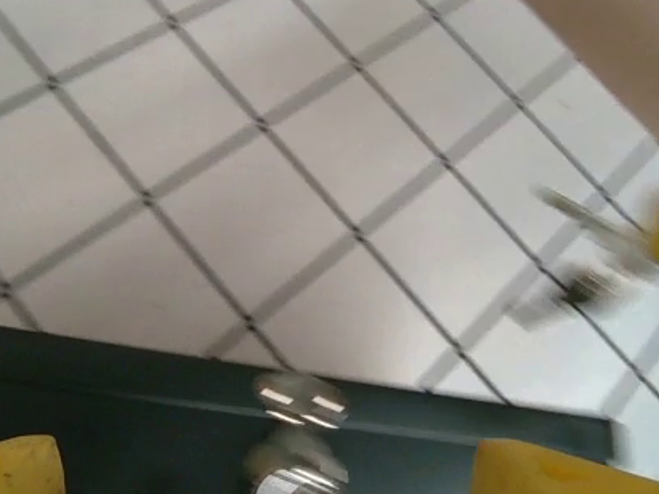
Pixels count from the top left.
From where the picture was taken, the spot at pixel column 201, row 172 is about 406 millimetres away.
Of the spot at pixel column 146, row 198 and the spot at pixel column 573, row 262, the more distant from the viewpoint is the spot at pixel column 573, row 262.
The spot at pixel column 441, row 45 and the spot at pixel column 584, row 401 are 290 millimetres apart.
Comparing the spot at pixel column 441, row 45 with the spot at pixel column 584, row 401, the nearer to the camera is the spot at pixel column 584, row 401.
The spot at pixel column 581, row 146 and the spot at pixel column 395, row 336 are 248 millimetres apart.
Relative to the camera, the spot at pixel column 581, row 146 sits at a depth of 540 millimetres.
The distance from the camera to the spot at pixel column 395, row 336 is 414 millimetres.
Measured point to point, the spot at pixel column 201, row 172 and the spot at pixel column 573, row 262 are 282 millimetres apart.
